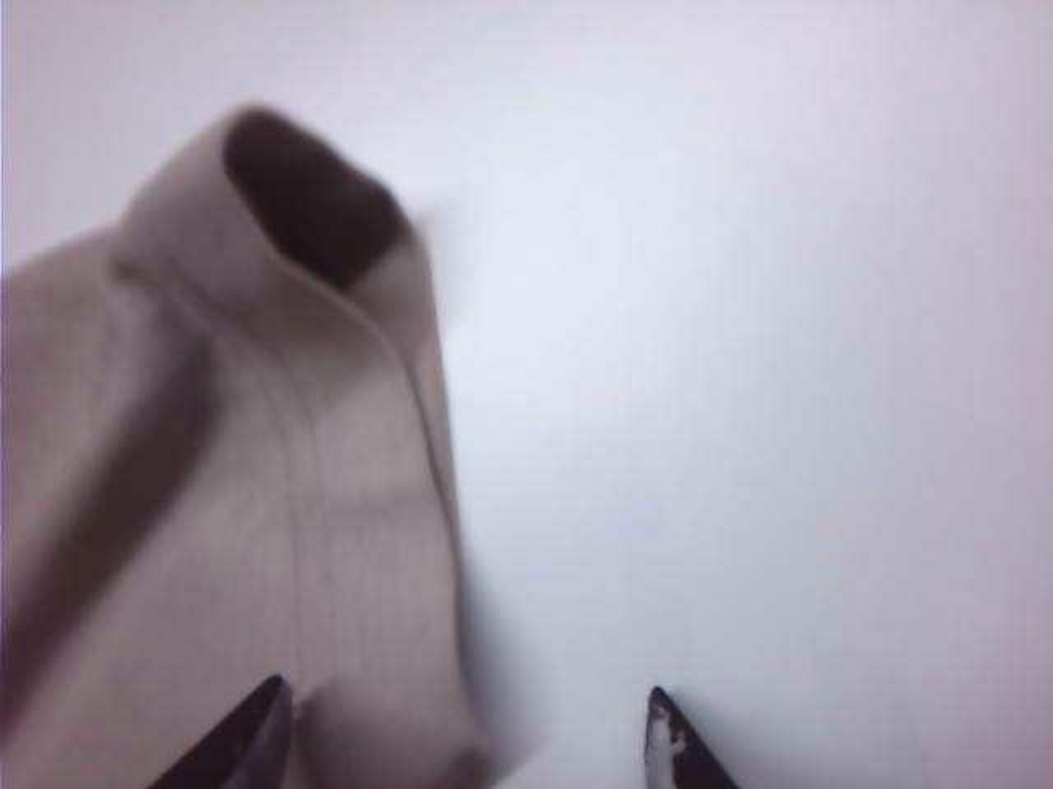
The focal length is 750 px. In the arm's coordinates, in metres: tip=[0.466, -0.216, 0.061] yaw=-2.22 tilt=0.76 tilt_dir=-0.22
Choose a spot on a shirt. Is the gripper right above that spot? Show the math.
Shirt: pixel (247, 493)
Where the gripper would land: (523, 653)
Offset right in the picture ≈ -0.046 m
Offset up in the picture ≈ 0.023 m
Picture right, in the arm's axes = (cos(yaw), sin(yaw)) = (cos(-2.22), sin(-2.22)) = (-0.605, -0.797)
Picture up, in the arm's axes = (-sin(yaw), cos(yaw)) = (0.797, -0.605)
Move = offset right × picture right + offset up × picture up = -0.046 × (-0.605, -0.797) + 0.023 × (0.797, -0.605) = (0.046, 0.023) m
Target = tip + move = (0.466, -0.216) + (0.046, 0.023) = (0.512, -0.193) m
Distance to move = √(0.046² + 0.023²) = 0.051 m
Lined up (within 0.02 m)? 0.051 ≥ 0.02, so no
